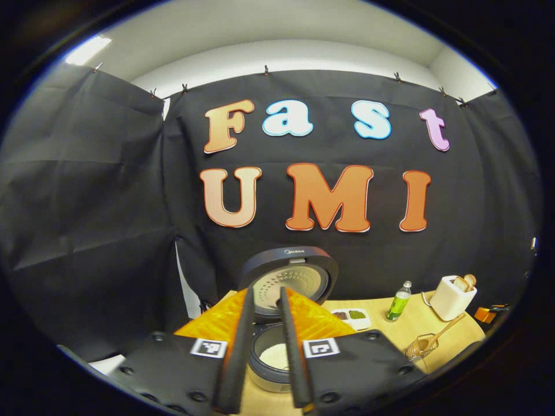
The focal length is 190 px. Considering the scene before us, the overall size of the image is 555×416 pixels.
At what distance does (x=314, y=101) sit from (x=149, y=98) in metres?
1.008

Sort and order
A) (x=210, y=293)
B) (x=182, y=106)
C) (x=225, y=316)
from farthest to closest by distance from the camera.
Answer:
(x=210, y=293) → (x=182, y=106) → (x=225, y=316)

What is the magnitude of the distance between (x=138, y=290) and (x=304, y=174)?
40.28 inches

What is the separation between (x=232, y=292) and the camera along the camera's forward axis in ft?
2.770

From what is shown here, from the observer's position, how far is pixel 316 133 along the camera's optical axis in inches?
29.96

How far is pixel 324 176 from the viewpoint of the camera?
29.39 inches

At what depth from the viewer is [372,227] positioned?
0.731 meters

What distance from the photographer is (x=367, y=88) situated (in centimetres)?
68.7

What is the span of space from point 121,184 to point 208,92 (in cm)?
78.8

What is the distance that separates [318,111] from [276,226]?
2.133 feet

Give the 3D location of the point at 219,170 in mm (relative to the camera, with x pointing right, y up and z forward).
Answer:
(-285, 211, 861)

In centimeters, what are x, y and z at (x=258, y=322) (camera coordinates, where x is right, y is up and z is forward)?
(-4.5, -34.1, 39.8)

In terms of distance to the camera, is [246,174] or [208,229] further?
[208,229]

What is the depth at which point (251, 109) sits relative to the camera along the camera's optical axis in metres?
0.817

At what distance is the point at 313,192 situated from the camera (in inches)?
29.92

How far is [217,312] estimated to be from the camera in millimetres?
96
